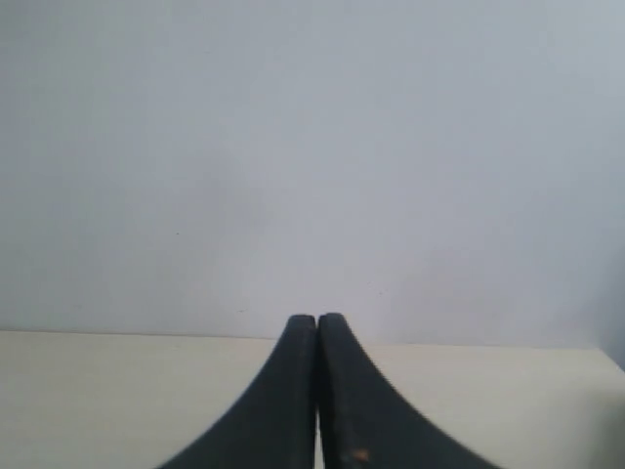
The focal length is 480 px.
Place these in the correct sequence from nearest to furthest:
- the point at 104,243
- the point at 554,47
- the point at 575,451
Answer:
the point at 575,451
the point at 554,47
the point at 104,243

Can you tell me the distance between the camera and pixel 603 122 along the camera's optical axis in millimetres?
635

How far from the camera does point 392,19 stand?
59.9 centimetres

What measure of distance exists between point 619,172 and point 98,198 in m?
0.720

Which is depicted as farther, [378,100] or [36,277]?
[36,277]

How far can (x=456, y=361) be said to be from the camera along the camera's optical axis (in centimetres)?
69.5

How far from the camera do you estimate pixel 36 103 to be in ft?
2.126

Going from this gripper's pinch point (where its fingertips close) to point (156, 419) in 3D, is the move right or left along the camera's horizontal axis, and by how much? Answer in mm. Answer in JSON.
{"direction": "left", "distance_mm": 180}

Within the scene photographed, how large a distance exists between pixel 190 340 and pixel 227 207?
21.6 cm

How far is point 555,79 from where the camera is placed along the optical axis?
61.8cm

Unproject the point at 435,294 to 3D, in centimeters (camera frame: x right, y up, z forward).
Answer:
(18.6, -11.6, 72.1)

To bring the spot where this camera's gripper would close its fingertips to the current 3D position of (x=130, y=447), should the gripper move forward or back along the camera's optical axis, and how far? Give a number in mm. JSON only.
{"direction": "forward", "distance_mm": 401}

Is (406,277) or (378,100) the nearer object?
(378,100)

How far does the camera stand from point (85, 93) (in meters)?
0.641

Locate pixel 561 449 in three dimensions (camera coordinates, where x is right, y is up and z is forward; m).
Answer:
(0.274, -0.255, 0.531)

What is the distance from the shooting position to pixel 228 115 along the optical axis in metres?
0.644

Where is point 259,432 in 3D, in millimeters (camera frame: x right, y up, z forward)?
(-7, -31, 70)

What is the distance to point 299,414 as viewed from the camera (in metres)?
0.075

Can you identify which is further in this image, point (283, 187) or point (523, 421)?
point (283, 187)

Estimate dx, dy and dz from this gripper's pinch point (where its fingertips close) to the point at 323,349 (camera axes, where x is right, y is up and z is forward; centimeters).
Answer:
(0.1, 0.7, -2.2)

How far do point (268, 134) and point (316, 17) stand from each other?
15.9 centimetres

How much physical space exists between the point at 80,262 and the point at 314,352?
2.334 ft

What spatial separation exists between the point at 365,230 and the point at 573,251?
0.298m

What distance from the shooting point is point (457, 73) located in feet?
2.029

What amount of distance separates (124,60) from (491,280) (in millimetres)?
593

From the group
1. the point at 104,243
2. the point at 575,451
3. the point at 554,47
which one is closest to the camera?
the point at 575,451

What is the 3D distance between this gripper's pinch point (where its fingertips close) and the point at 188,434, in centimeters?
49.0
